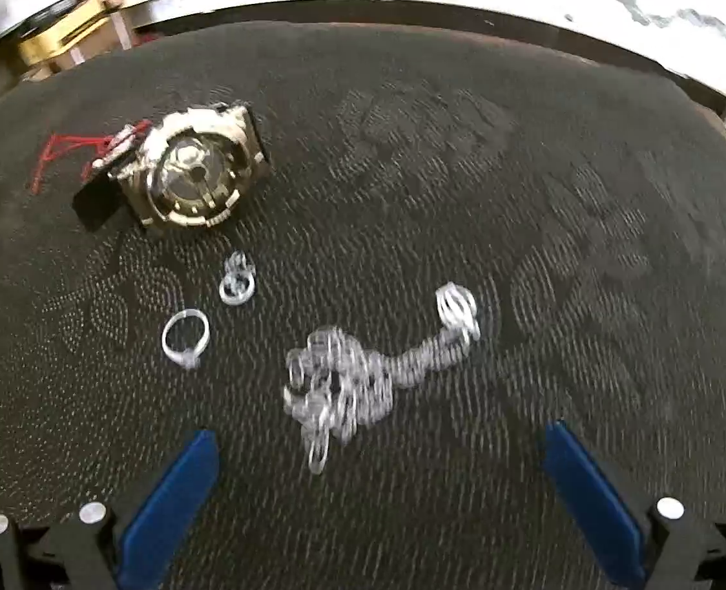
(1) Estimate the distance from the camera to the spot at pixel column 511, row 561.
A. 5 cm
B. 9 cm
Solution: B
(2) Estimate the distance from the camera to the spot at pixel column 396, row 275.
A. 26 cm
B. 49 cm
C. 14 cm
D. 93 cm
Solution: C
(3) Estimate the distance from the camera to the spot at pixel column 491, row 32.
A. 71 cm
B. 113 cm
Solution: B
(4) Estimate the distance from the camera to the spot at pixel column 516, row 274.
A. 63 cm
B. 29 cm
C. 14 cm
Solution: C
